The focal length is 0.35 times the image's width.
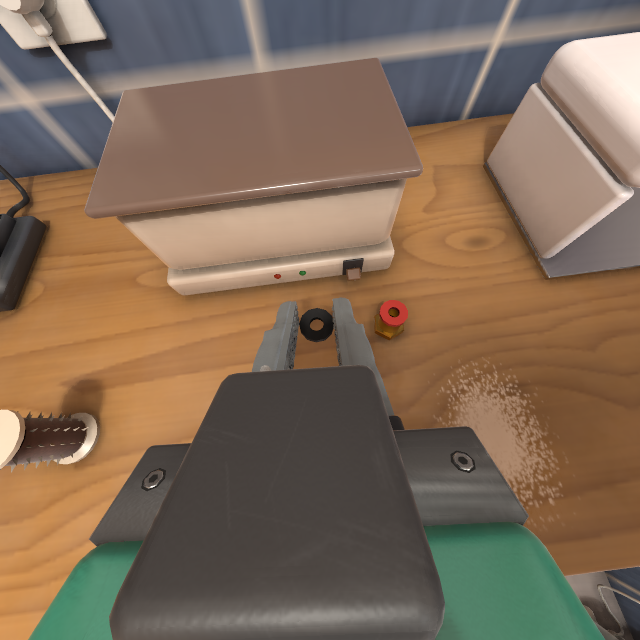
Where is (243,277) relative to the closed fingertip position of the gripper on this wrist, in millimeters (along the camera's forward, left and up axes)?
(73, 71, 35)

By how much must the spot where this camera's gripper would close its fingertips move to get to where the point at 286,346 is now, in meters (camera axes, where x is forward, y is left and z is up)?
(-0.051, 0.013, -0.019)

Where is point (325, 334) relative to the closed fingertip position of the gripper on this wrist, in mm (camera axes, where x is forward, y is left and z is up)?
(-3, -7, -16)

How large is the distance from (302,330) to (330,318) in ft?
0.068

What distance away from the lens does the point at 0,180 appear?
35.2cm

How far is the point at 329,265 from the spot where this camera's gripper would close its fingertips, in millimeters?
87

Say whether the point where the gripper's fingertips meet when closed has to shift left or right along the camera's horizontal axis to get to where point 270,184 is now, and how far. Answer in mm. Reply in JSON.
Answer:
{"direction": "left", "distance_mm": 28}

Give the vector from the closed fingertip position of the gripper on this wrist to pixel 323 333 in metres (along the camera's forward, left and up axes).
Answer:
(-0.002, -0.005, -0.015)

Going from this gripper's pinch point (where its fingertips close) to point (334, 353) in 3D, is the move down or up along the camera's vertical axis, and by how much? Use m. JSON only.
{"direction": "down", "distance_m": 0.037}

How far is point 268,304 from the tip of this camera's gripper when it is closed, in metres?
0.100

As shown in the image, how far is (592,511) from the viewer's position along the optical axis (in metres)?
0.178

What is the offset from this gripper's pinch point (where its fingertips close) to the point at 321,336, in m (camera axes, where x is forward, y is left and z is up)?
(-0.003, -0.004, -0.017)

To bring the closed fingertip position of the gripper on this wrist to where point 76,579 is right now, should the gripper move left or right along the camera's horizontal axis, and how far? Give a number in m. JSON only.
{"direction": "left", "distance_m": 0.036}

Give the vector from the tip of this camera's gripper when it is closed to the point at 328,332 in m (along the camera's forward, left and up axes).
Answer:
(-0.002, -0.009, -0.015)

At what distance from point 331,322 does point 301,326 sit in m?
0.021

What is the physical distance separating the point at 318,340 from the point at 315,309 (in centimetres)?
2.2

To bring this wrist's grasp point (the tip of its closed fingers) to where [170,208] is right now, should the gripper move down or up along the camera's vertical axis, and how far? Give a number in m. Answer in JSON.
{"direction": "up", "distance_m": 0.067}

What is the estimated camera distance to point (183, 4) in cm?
23.2

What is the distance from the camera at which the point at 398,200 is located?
0.195 metres

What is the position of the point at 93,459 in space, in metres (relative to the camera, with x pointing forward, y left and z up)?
(0.208, 0.189, -0.117)
